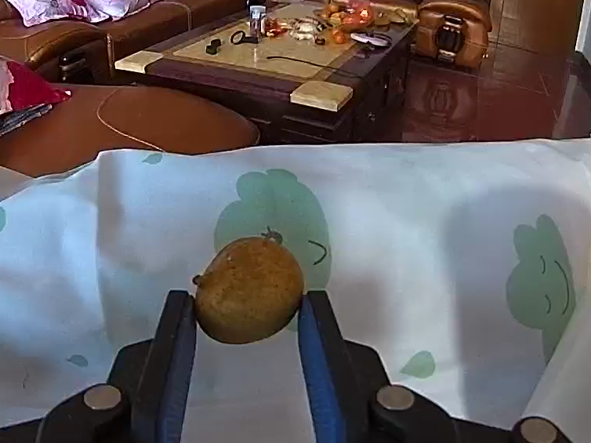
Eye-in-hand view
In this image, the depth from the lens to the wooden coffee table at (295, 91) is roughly 132.6 cm.
